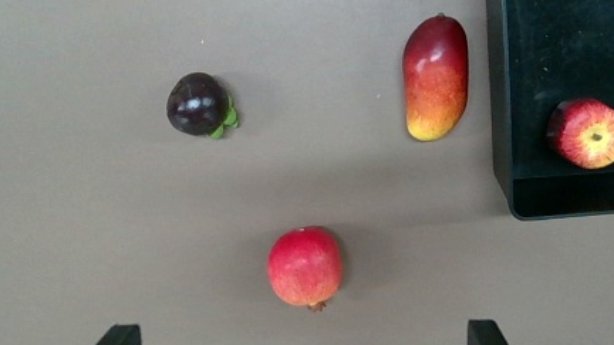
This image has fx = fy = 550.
How wide should I open the fingers to get around the pomegranate at column 304, row 256? Give it in cm. Answer: 7.4
How far apart, point to point, are the pomegranate at column 304, row 256 and the box at column 570, row 31? Give it in cm. Answer: 34.9
